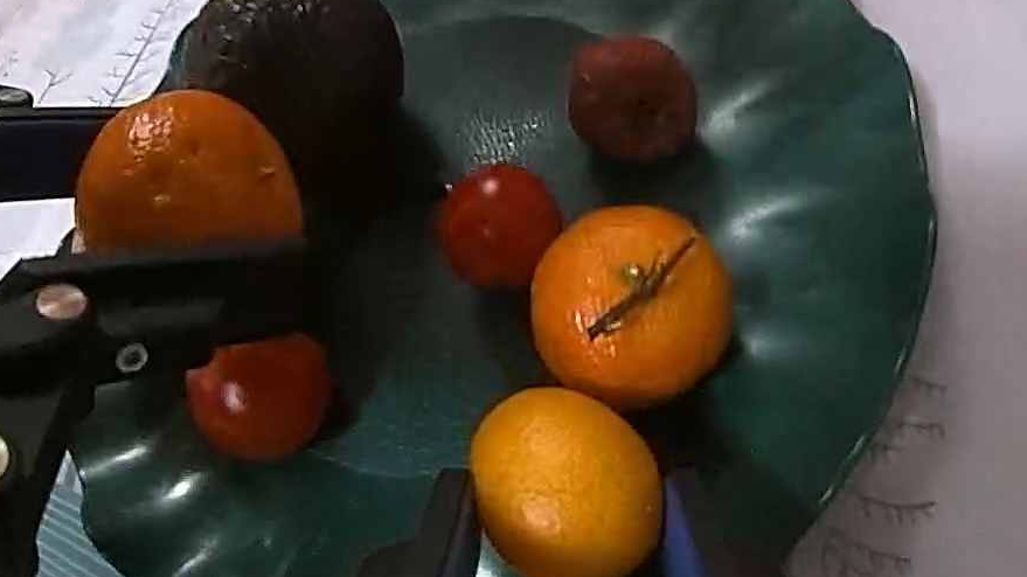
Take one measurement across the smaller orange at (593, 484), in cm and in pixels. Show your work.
Real size ≈ 3.0 cm
Endpoints: (476, 503), (661, 474)
Size in pixels = sqrt((661 - 476)^2 + (503 - 474)^2) = 187 px
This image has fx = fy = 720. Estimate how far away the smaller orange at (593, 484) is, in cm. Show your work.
Depth = focal length * real size / size in pixels = 720 * 3.0 / 187 = 11.6 cm
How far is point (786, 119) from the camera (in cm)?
16.1
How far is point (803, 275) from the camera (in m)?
0.143
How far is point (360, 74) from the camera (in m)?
0.158
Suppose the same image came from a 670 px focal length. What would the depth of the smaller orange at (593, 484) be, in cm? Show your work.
Depth = focal length * real size / size in pixels = 670 * 3.0 / 187 = 10.7 cm
